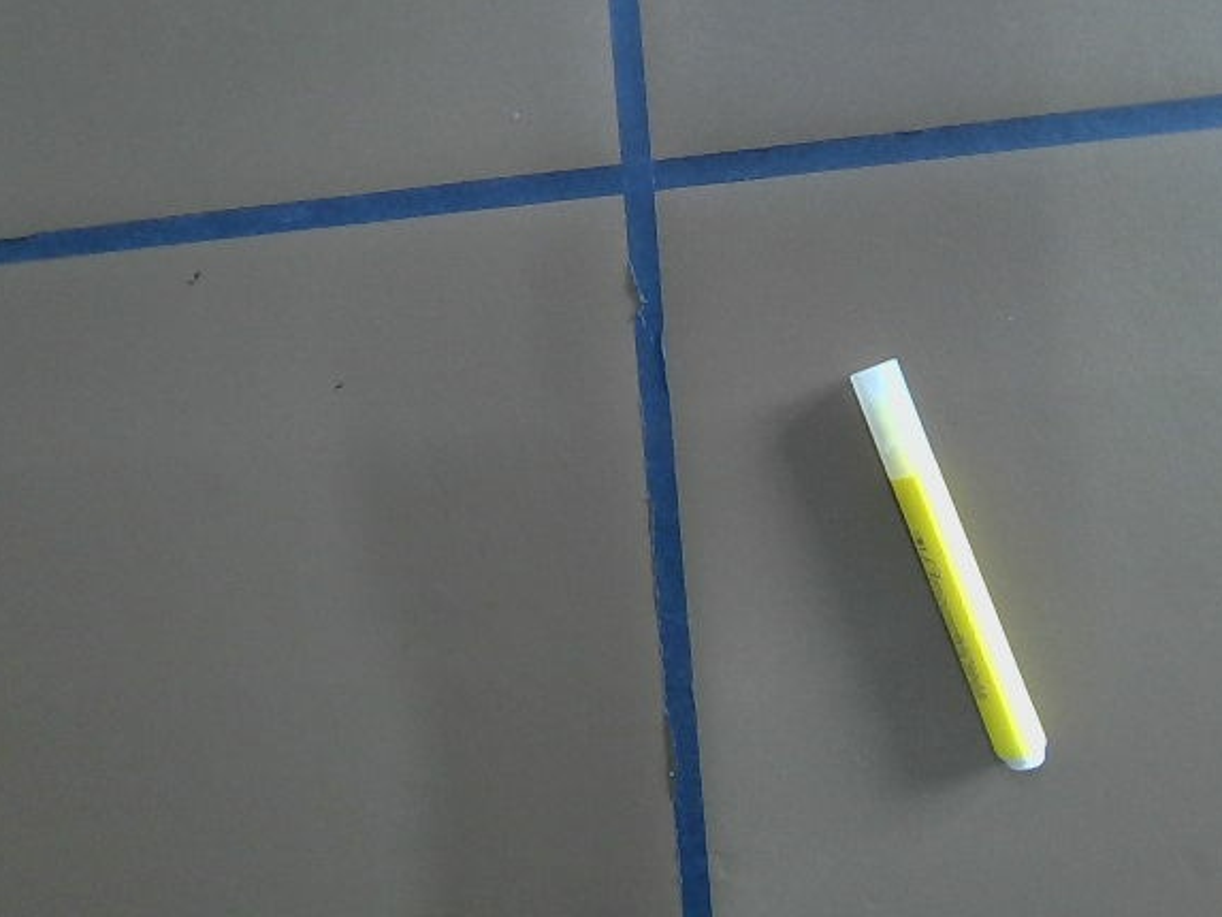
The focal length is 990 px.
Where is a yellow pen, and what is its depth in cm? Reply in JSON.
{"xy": [879, 384], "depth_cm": 31.3}
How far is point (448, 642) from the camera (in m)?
0.337
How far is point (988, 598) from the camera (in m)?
0.309
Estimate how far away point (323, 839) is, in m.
0.342
